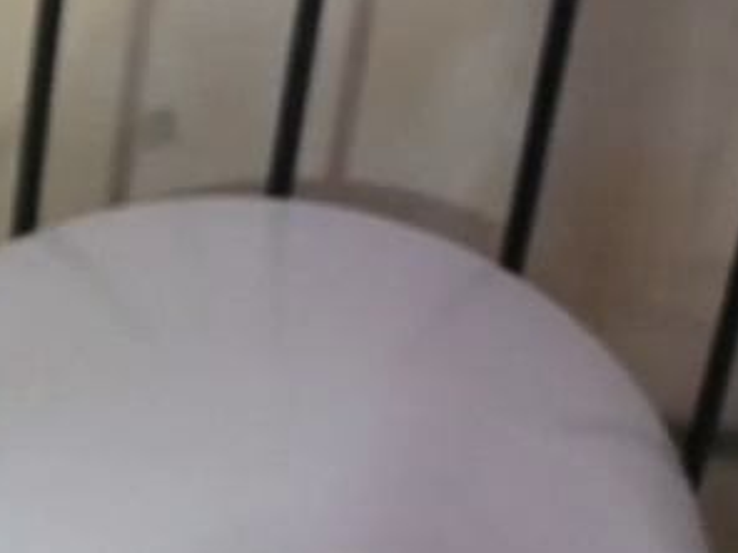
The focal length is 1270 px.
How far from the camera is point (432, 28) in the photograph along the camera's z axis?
0.487 ft

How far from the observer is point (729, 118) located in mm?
154

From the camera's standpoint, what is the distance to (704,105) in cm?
15.3

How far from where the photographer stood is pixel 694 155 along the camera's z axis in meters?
0.155

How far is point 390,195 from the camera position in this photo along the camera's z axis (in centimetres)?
15.5

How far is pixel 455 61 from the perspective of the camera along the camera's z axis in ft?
0.492

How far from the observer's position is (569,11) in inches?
5.85

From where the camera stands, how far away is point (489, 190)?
15.5 centimetres

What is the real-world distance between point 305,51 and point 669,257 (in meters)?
0.053

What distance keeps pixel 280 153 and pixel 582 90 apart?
0.037 metres

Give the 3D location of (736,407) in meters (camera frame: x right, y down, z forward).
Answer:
(0.049, 0.018, 0.166)

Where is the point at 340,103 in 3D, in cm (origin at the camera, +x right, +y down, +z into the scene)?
(-0.3, -2.1, 15.1)

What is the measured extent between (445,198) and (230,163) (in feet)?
0.087

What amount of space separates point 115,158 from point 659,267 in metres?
0.069
